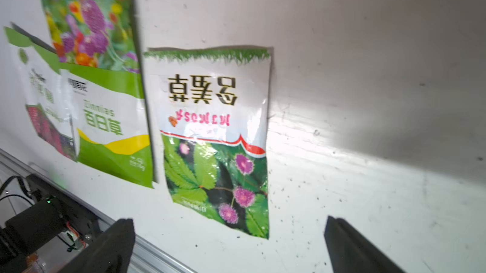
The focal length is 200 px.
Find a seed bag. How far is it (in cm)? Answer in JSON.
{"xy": [208, 86], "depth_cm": 15.0}
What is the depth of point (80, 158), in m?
0.253
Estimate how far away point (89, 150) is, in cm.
24.4
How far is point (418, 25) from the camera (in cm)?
9.3
